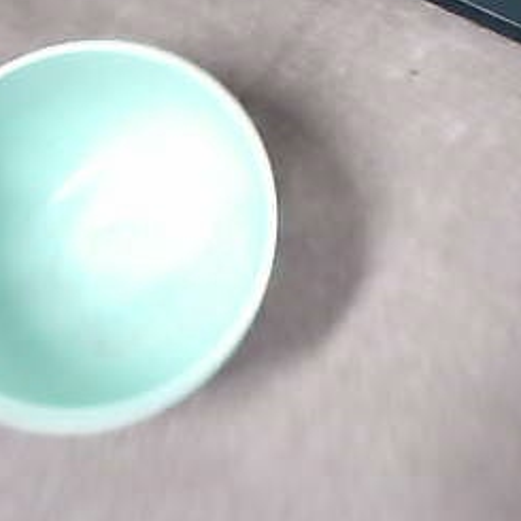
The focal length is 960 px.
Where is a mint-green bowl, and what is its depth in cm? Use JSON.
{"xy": [83, 226], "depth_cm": 33.3}
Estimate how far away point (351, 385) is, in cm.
31.1
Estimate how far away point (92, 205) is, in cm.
33.3
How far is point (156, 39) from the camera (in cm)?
35.1
